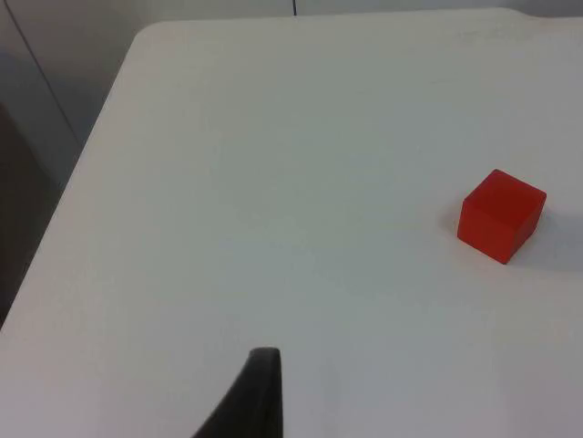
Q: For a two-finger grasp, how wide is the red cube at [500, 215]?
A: 6.8 cm.
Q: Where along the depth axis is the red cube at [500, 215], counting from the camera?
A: 44.3 cm.
